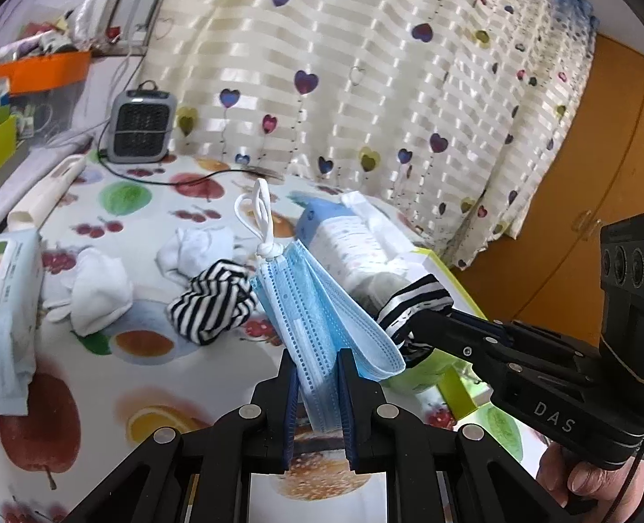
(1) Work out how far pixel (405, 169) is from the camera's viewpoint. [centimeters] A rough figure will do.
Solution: Roughly 78 cm.
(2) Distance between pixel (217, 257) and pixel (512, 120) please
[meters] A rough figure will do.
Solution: That's roughly 1.05 m.
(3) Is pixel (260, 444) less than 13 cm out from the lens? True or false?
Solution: True.
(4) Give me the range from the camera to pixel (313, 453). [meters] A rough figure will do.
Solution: Looks like 0.17 m.
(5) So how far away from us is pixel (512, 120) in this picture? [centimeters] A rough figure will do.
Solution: Close to 73 cm.
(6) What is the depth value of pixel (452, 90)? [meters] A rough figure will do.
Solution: Pixel (452, 90) sits about 0.67 m away.
